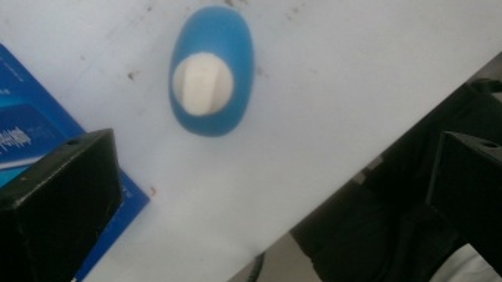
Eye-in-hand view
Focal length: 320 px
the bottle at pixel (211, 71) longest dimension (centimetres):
8
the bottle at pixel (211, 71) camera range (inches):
7
